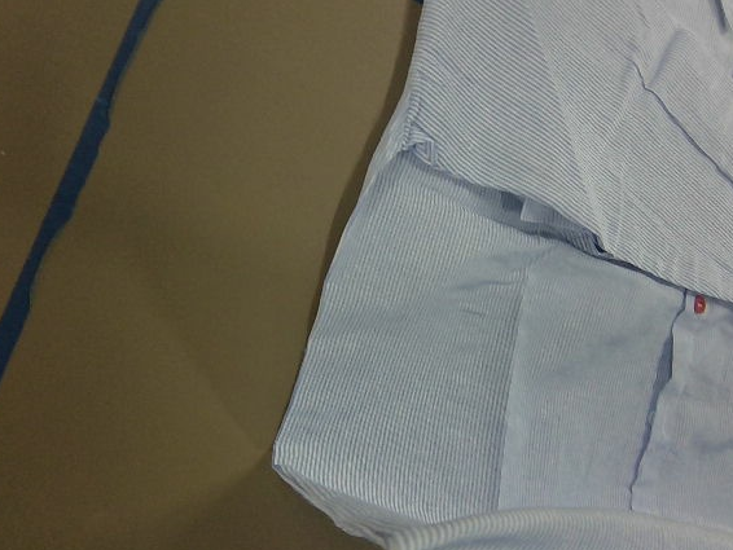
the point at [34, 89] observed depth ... 0.268 m
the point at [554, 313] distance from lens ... 0.392 m
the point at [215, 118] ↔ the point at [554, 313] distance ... 0.241 m
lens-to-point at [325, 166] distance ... 0.326 m
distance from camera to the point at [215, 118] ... 0.301 m
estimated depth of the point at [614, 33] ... 0.402 m
